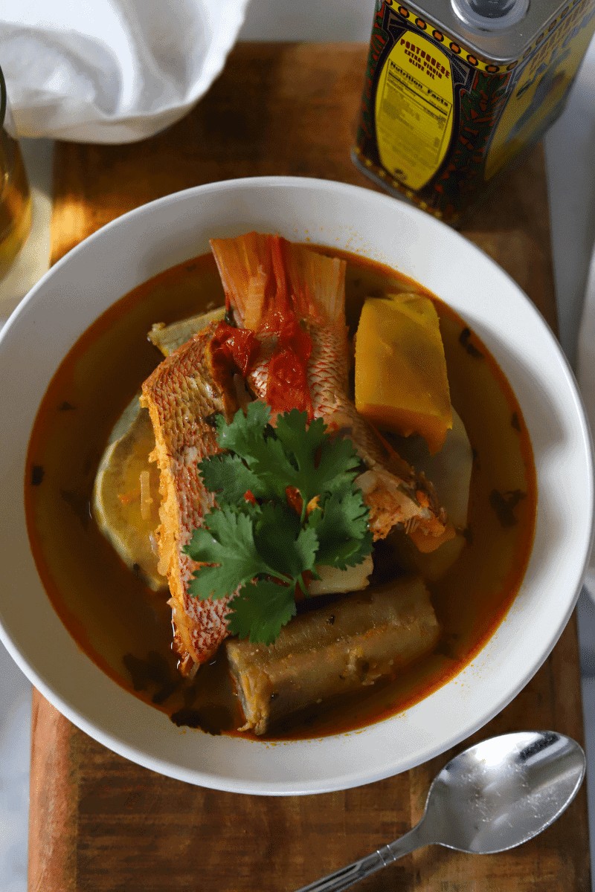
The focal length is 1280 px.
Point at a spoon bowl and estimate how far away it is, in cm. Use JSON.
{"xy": [502, 792], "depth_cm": 46.2}
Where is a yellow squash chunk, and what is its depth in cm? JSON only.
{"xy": [403, 367], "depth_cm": 44.7}
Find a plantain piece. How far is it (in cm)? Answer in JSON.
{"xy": [332, 652], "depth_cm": 44.0}
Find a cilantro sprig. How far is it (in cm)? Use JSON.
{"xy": [276, 517], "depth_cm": 41.6}
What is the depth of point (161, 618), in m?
0.465
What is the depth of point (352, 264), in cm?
48.2
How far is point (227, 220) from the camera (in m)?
0.469
